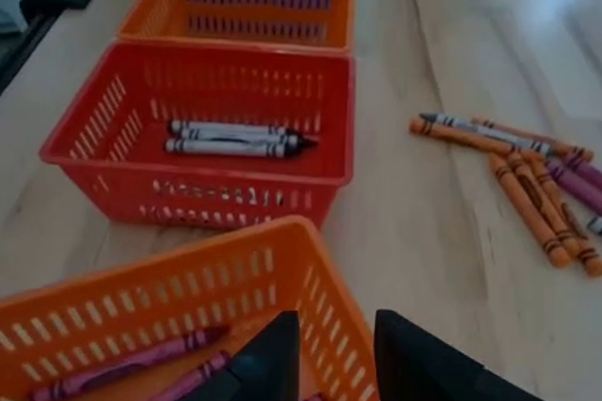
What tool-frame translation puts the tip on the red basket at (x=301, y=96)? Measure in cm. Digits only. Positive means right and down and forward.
+0, -5, +22
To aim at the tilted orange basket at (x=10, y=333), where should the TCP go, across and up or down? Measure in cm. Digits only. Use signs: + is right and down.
-12, +4
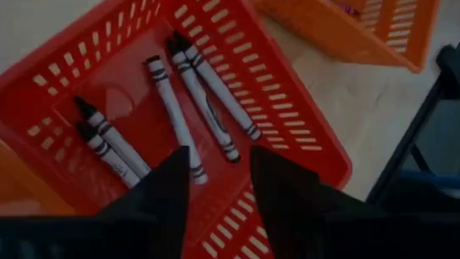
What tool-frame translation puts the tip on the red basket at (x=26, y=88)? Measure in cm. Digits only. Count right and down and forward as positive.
-8, -3, +1
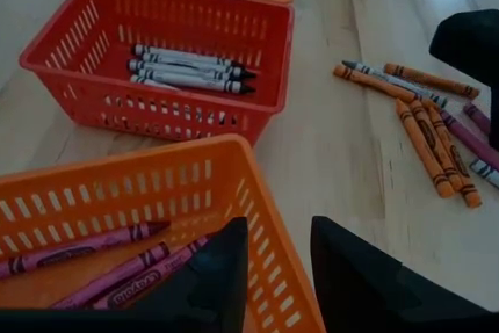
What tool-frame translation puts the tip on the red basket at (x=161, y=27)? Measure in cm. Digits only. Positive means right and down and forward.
-7, -5, +22
